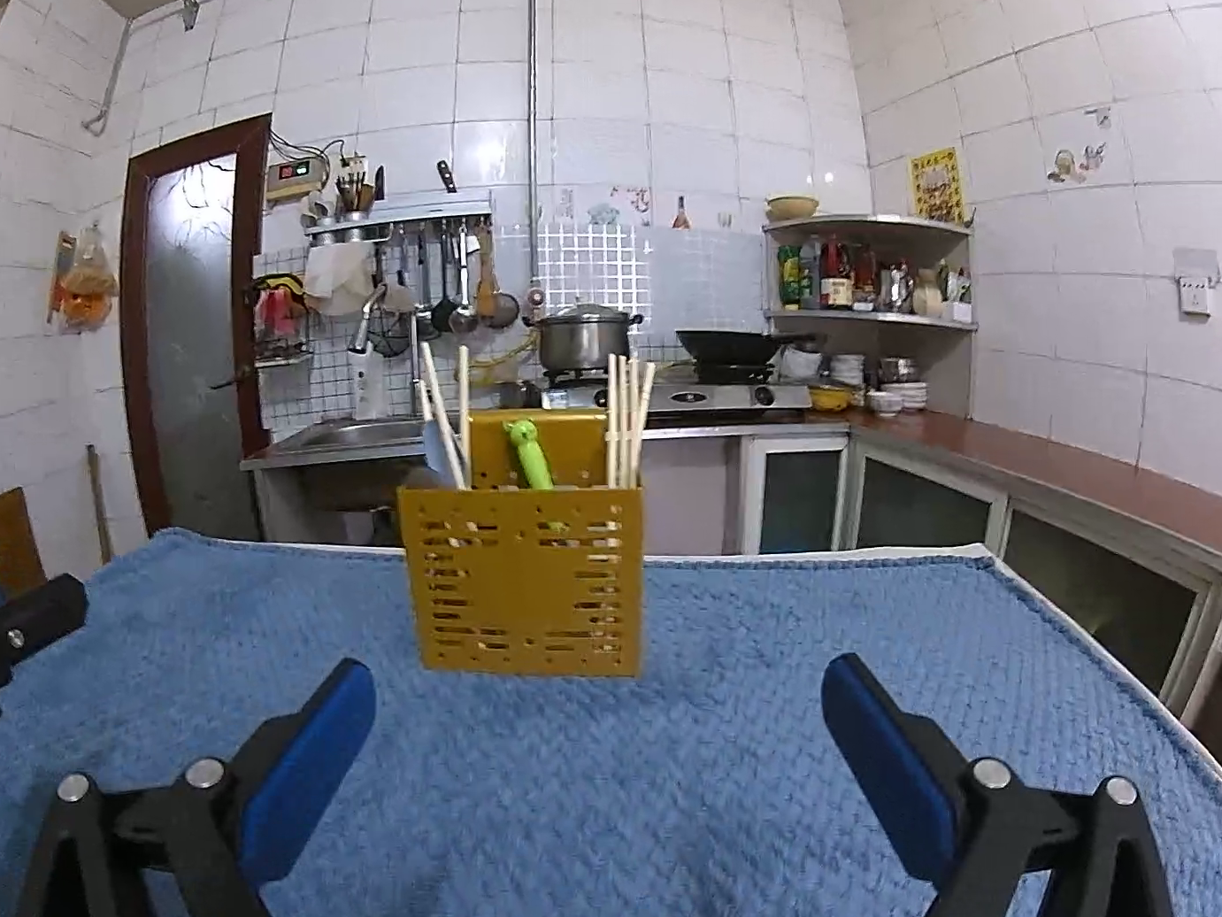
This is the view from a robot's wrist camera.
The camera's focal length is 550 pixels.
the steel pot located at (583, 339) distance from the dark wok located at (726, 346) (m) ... 0.39
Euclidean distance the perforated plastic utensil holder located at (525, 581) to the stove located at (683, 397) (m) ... 1.05
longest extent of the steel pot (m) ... 0.25
